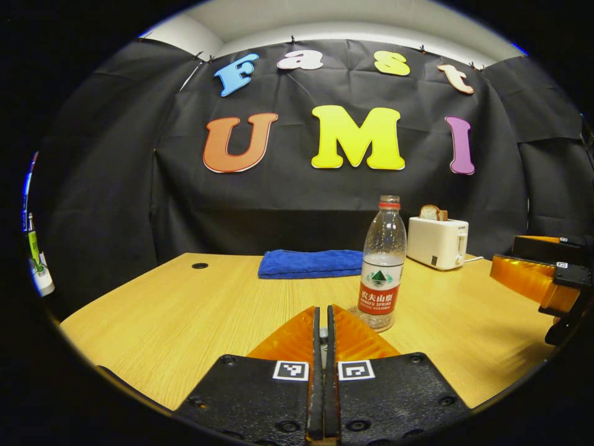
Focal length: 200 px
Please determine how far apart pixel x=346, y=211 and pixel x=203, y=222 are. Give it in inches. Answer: Straight line: 20.9 in.
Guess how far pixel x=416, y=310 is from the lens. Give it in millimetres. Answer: It's 279 mm away.
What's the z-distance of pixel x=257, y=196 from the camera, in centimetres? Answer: 67.8 cm or so.
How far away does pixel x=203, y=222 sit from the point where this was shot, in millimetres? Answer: 701 mm or so.
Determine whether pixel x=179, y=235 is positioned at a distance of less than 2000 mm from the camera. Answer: Yep.
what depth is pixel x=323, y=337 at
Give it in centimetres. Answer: 10.0 cm or so.
